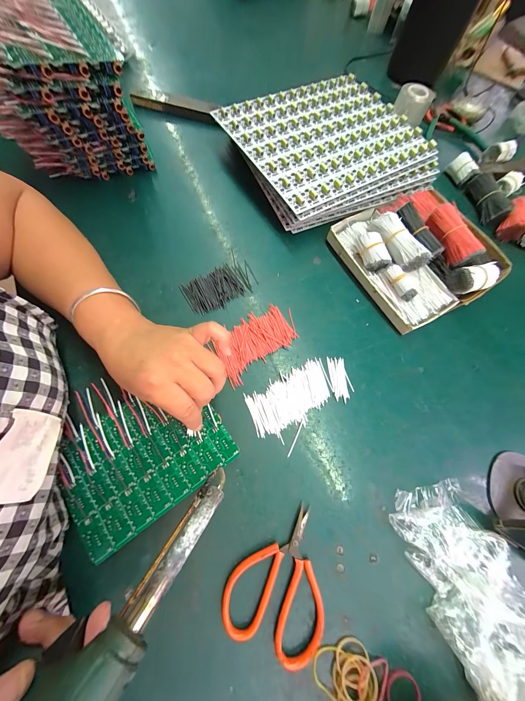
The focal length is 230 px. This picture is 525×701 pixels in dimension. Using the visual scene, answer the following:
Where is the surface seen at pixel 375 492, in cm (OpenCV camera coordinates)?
(12.1, 15.3, 24.8)

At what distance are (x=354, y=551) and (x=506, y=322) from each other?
14.34 inches

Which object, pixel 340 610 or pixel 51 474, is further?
pixel 340 610

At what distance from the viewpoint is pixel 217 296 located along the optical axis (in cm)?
30.9

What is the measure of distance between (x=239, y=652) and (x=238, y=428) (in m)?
0.186

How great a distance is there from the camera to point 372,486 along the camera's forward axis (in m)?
0.250

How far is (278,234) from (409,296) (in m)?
0.206

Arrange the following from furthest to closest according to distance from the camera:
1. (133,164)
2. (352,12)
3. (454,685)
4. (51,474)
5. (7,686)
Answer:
(352,12), (133,164), (454,685), (51,474), (7,686)

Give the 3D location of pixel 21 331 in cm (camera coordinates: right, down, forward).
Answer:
(-19.1, -1.5, 18.4)

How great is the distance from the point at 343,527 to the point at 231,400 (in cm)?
17.5

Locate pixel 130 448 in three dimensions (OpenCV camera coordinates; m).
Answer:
(-0.134, 0.099, 0.233)

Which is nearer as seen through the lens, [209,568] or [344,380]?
[209,568]

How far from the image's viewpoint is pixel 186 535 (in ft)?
0.544

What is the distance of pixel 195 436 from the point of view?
0.789 feet

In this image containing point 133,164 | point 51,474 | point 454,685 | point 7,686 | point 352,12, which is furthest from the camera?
point 352,12

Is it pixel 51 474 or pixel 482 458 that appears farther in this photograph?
pixel 482 458

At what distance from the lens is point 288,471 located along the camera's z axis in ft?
0.820

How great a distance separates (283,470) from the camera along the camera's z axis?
250 mm

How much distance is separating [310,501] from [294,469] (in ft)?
0.111

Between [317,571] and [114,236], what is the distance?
470 millimetres

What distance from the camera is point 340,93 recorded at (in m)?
0.401

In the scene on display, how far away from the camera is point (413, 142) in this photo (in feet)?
1.207

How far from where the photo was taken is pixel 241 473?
24.7 centimetres
